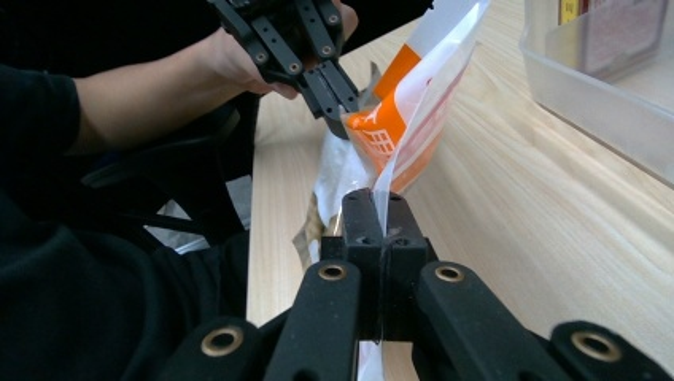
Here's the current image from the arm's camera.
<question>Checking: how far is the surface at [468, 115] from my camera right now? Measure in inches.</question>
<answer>12 inches</answer>
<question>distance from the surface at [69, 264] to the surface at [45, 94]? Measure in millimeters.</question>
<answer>198 millimeters</answer>
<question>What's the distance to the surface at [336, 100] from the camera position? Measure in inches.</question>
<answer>8 inches</answer>
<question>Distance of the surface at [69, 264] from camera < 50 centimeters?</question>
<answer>Yes</answer>
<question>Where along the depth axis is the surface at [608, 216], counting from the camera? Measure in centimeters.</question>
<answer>19 centimeters</answer>
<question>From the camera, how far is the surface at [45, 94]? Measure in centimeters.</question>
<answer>35 centimeters</answer>
